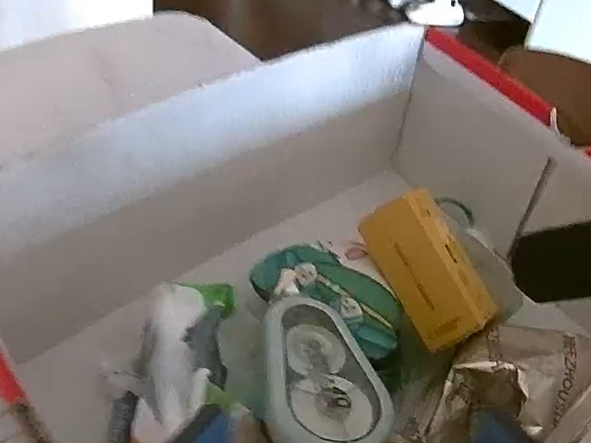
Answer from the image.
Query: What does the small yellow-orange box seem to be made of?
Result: Cardboard
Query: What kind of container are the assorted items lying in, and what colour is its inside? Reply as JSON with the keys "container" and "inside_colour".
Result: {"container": "open box", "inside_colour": "white"}
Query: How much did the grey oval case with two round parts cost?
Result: Can't tell from the photo
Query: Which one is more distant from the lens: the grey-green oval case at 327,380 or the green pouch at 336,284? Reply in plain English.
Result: The green pouch is deeper.
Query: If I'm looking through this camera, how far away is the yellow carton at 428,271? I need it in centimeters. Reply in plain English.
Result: The camera is 29 centimetres from the yellow carton at 428,271.
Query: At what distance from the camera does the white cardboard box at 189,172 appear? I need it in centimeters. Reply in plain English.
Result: Its depth is about 30 centimetres.
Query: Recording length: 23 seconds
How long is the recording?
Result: 23 seconds
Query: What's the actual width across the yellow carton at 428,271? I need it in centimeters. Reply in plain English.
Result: Somewhere near 4 centimetres.
